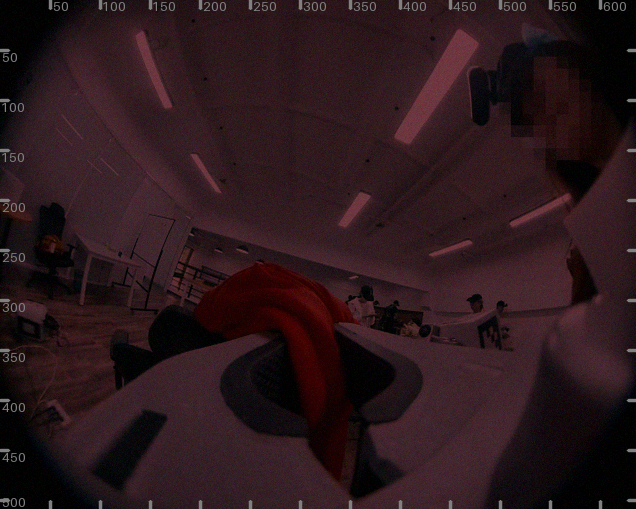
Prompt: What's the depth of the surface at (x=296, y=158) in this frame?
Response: 9.7 feet

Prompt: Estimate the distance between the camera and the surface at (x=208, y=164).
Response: 9.9 feet

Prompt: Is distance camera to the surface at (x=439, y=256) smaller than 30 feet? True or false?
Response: True

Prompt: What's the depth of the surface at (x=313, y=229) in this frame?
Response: 14.8 feet

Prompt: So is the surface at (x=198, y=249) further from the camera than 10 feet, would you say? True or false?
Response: True

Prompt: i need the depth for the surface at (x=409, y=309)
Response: 16.8 feet

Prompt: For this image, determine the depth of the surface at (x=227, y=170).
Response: 10.6 feet

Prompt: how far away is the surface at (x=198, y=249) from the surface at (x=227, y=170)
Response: 12.6 feet

